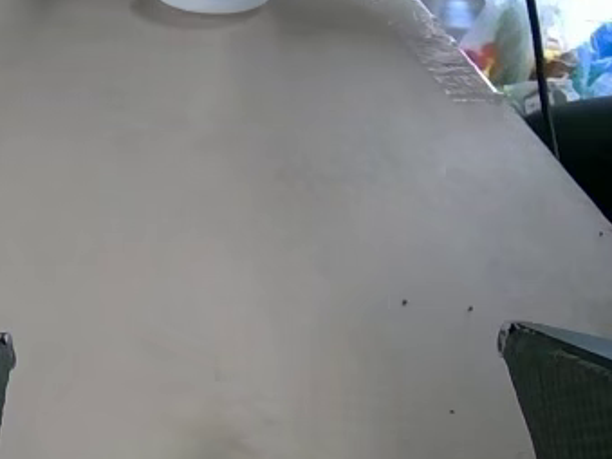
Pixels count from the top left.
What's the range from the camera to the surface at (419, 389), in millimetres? about 172 millimetres
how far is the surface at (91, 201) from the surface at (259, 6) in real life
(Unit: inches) about 8.1 inches
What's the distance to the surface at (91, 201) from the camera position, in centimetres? about 22.4 centimetres
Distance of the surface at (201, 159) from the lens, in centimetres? about 25.3 centimetres
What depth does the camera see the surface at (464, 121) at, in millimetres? about 305 millimetres
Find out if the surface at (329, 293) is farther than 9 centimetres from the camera yes
